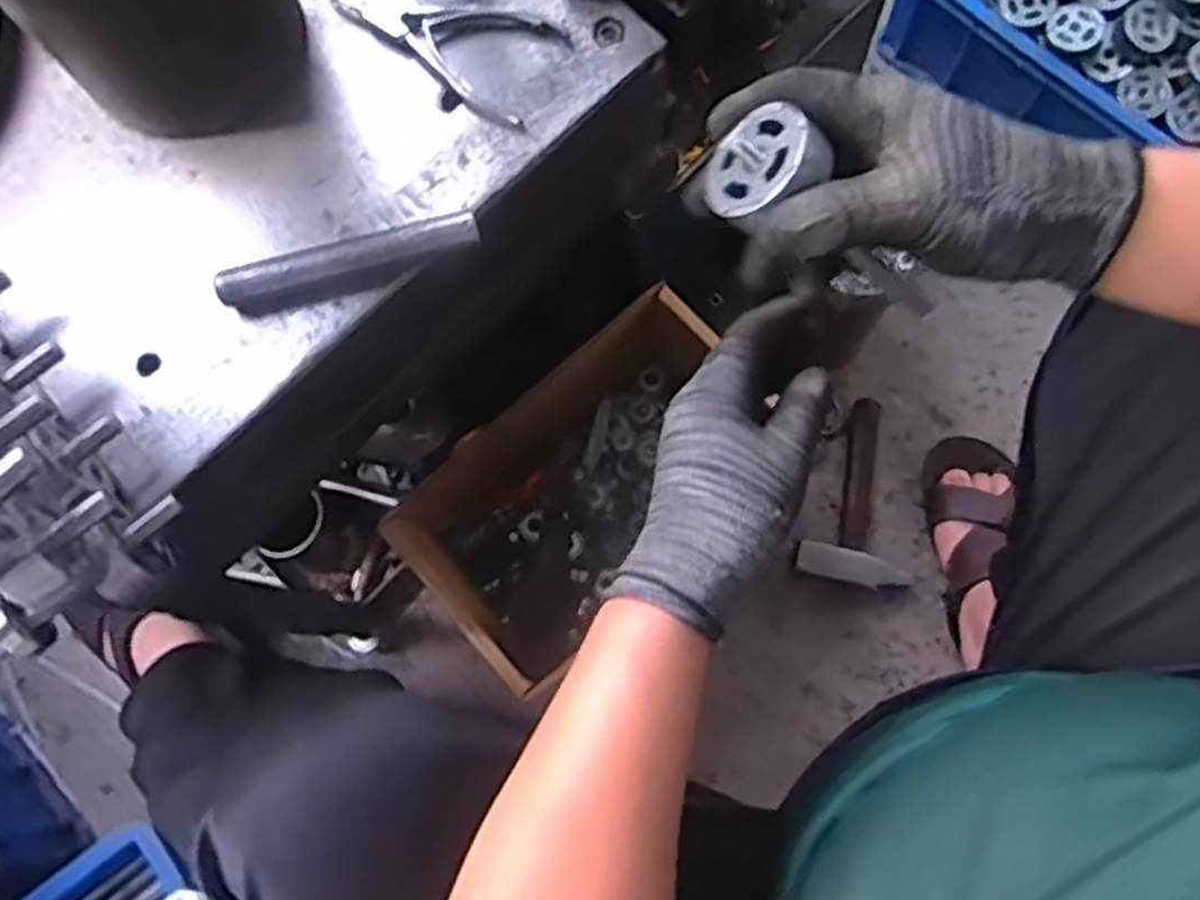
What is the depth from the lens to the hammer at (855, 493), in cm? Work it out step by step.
Edges: (860, 398), (897, 589)
Physical size parallel to the image plane ≈ 19.7 cm
Size in the image = √((897 − 860)² + (589 − 398)²) = 195 px
Focal length ≈ 890 px
Depth = focal length × physical size / size in the image = 890 × 19.7 / 195 = 89.9 cm
